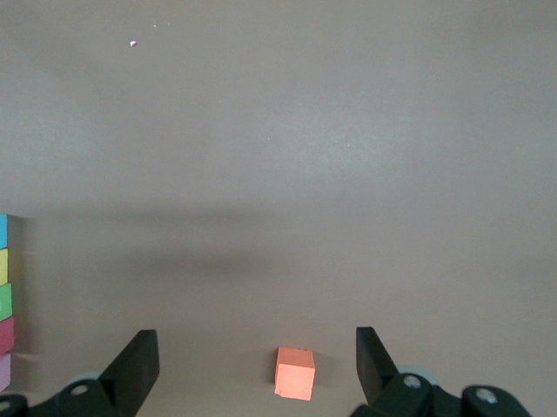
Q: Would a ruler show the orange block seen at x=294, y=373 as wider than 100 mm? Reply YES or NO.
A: NO
